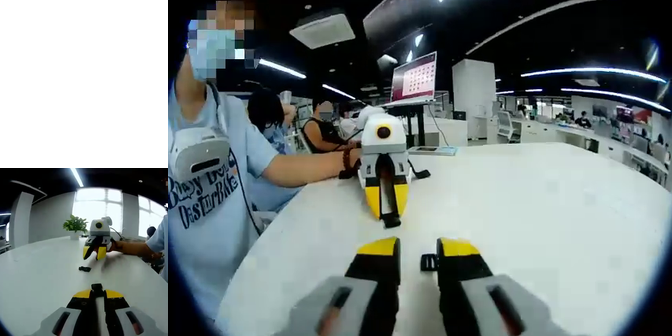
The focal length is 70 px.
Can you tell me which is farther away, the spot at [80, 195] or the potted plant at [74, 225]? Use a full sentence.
Comparing the spot at [80, 195] with the potted plant at [74, 225], the object at greater depth is the spot at [80, 195].
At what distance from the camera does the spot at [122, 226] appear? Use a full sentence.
Along the camera's viewing axis, the spot at [122, 226] is 1.9 m out.
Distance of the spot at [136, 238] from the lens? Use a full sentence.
Looking through the camera, the spot at [136, 238] is about 1.9 m away.
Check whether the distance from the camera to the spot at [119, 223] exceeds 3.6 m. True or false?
false
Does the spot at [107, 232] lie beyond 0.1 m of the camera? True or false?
true
